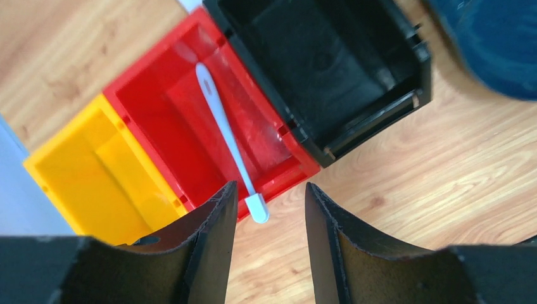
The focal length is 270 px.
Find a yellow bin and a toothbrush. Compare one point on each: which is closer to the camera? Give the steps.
Yellow bin: pixel (92, 169), depth ~ 32.6 cm
Toothbrush: pixel (256, 204), depth ~ 25.9 cm
Depths: 25.9 < 32.6
Answer: toothbrush
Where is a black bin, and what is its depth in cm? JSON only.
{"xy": [334, 55], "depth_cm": 28.2}
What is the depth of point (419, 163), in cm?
29.2
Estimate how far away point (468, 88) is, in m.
0.272
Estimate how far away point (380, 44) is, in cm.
25.8
